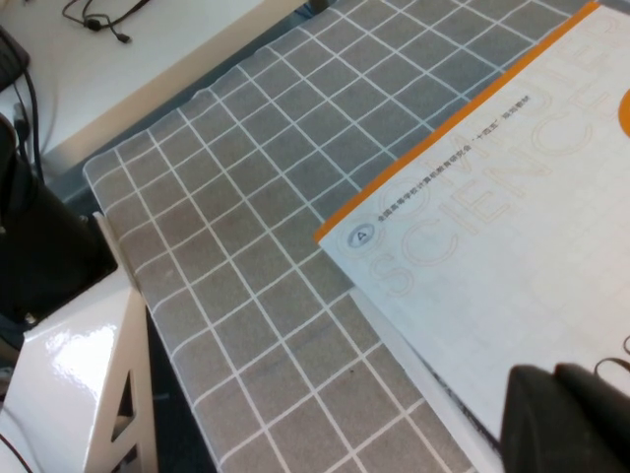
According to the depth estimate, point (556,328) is 228 millimeters from the camera.
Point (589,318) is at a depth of 225 millimeters.
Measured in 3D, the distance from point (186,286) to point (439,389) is 247 millimeters.
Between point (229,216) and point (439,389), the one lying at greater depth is point (229,216).
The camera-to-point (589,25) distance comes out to 308 millimeters.
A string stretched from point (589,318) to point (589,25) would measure 167 millimeters.
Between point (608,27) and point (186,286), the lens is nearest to point (608,27).
